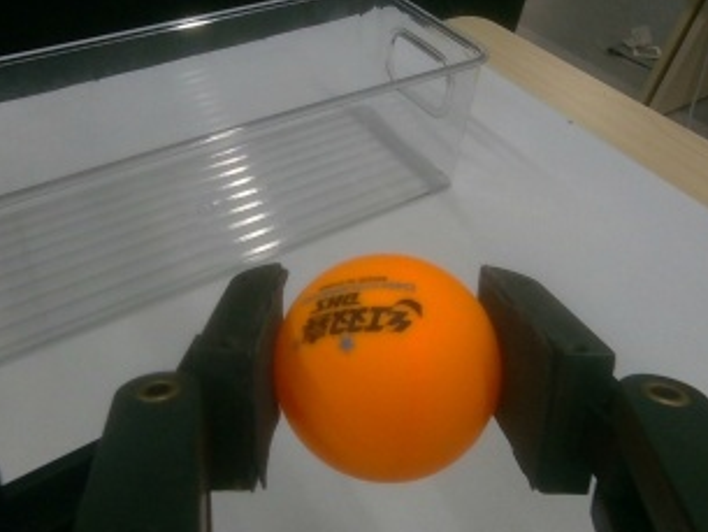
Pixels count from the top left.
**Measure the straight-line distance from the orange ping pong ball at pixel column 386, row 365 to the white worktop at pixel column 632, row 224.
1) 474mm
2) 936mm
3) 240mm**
3

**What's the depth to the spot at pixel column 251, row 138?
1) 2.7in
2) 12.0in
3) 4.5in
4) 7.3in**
4

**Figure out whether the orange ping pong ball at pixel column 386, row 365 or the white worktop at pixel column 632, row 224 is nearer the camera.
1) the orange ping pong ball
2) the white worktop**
1

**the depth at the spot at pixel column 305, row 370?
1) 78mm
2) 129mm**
1

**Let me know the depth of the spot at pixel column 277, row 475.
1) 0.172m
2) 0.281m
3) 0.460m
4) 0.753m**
1

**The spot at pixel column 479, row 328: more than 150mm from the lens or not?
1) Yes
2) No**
2

